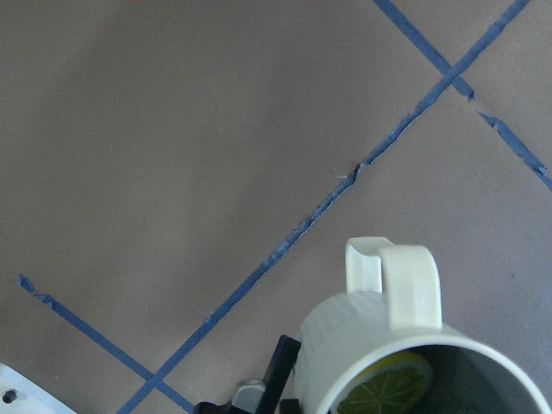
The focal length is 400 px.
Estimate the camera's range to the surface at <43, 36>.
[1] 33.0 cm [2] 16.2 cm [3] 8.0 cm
1
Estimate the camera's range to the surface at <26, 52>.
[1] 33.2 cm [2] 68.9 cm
1
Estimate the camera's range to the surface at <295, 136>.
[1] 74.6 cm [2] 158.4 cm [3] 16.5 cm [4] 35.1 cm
4
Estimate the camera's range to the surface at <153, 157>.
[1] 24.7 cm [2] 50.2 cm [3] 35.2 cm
3
